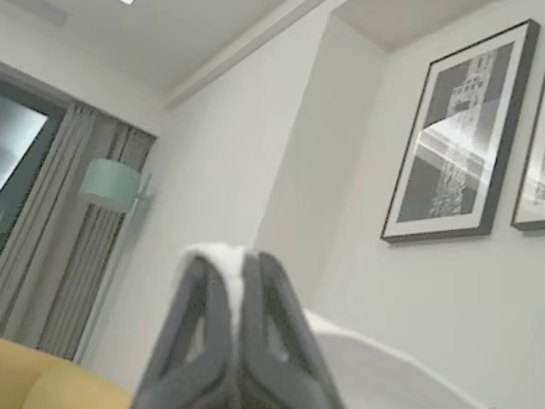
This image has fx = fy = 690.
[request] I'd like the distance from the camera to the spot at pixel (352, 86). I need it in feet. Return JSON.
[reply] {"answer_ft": 8.2}
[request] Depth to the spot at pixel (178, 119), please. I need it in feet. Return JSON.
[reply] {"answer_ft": 12.4}
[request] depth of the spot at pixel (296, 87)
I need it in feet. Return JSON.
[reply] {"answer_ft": 8.2}
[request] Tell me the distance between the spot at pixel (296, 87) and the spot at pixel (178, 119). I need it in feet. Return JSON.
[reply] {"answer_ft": 4.7}
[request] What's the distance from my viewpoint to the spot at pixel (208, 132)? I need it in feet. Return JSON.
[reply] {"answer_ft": 10.5}
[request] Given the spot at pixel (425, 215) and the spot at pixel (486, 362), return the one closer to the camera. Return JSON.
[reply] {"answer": "spot at pixel (486, 362)"}
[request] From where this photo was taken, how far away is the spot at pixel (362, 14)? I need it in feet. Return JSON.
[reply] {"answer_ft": 8.0}
